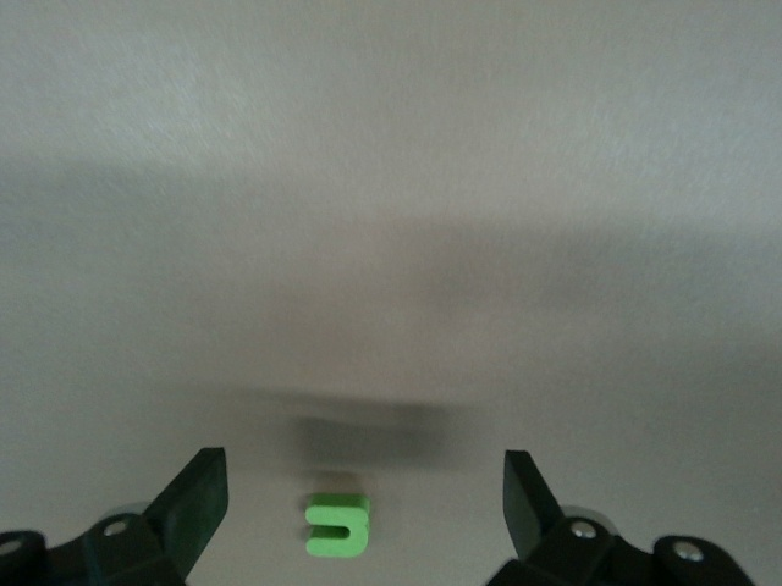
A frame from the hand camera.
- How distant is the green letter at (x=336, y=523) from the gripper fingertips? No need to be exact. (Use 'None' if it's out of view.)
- Looks like 30 millimeters.
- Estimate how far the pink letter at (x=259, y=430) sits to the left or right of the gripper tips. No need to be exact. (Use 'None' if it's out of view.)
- None
